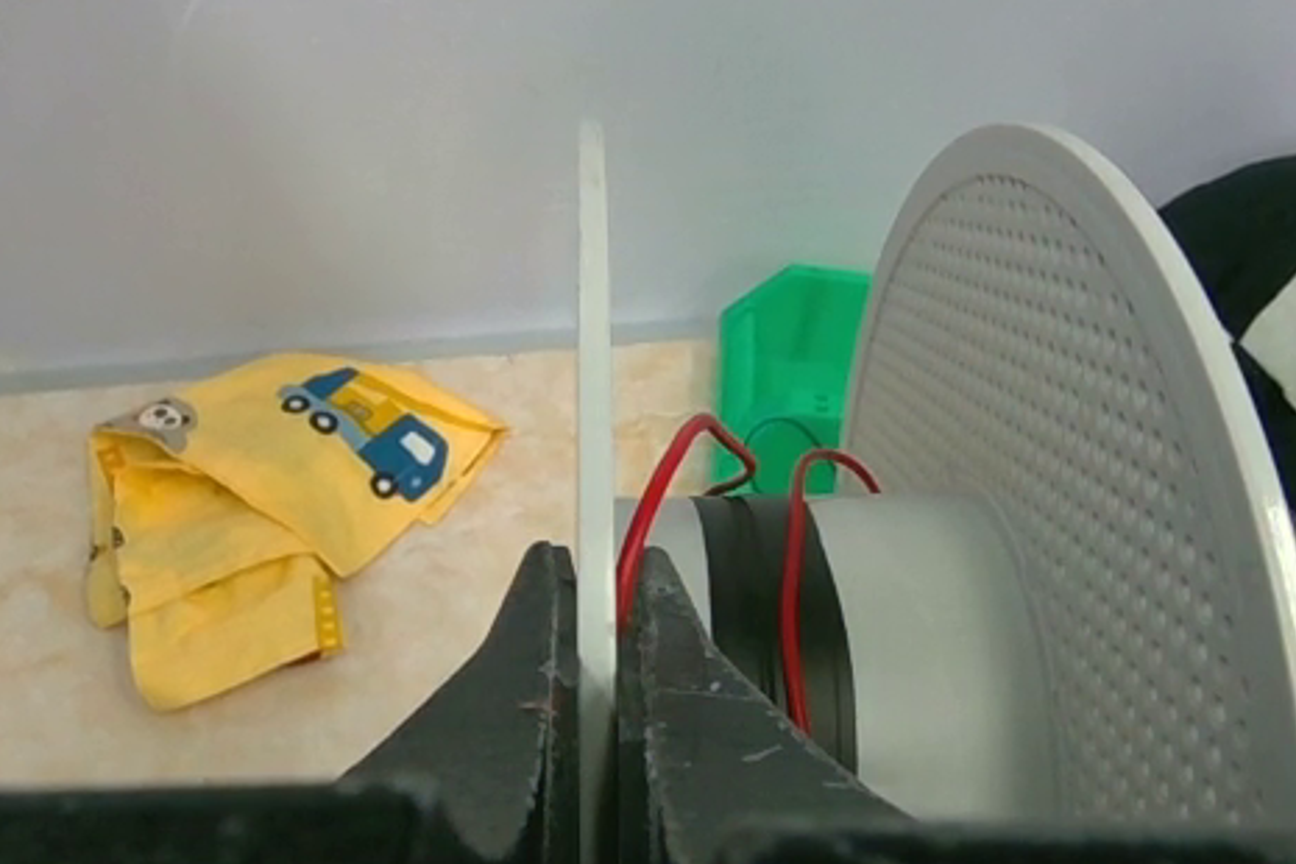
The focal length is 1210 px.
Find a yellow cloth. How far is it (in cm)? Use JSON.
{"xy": [263, 477], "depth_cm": 68.9}
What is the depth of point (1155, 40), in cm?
77.0
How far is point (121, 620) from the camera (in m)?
0.65
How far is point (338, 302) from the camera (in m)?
0.80
